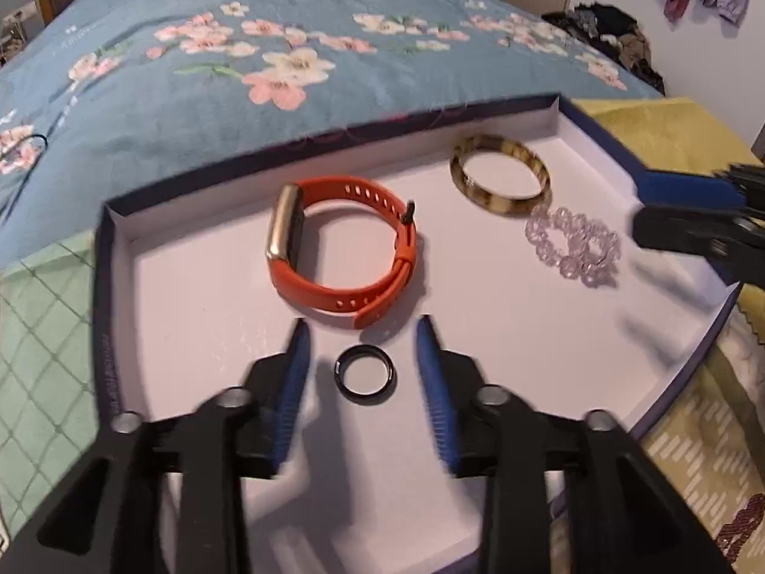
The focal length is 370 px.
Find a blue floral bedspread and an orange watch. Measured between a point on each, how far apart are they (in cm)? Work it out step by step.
Blue floral bedspread: at (117, 81), depth ≈ 38.3 cm
Orange watch: at (369, 302), depth ≈ 13.9 cm
Gap in the image plane ≈ 40.3 cm
Depth gap = 38.3 - 13.9 = 24.4 cm
Straight-line distance = √(gap in the image plane² + depth gap²) = √(40.3² + 24.4²) = 47.1 cm
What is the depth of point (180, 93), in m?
0.358
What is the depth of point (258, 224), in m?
0.180
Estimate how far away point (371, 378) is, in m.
0.133
